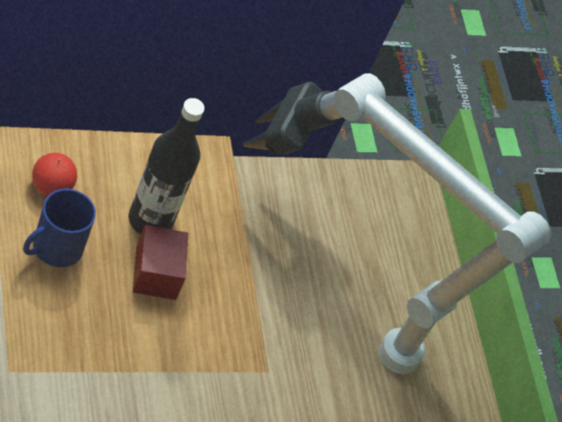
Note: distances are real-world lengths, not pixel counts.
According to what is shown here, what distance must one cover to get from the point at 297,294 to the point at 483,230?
1.074ft

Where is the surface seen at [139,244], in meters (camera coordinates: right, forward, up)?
(-0.225, 2.858, -0.054)

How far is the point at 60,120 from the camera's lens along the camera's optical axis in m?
3.487

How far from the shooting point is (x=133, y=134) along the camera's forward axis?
301.6 centimetres

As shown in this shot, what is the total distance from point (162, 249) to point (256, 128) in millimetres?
843

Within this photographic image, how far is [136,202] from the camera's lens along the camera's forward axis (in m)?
2.868

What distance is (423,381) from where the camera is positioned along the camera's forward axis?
2893 millimetres

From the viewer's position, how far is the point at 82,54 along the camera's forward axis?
3329mm

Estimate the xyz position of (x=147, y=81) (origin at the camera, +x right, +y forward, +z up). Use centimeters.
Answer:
(-25.5, 342.9, 24.7)

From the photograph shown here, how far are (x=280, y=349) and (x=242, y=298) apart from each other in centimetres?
10.6

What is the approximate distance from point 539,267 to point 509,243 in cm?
138.8

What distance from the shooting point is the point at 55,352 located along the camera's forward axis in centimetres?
273.8

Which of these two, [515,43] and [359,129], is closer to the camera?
[359,129]

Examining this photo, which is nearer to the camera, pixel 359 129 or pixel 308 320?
pixel 308 320

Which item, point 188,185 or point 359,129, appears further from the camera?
point 359,129

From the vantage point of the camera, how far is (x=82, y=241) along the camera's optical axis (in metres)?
2.786

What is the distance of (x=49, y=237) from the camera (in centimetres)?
277.2
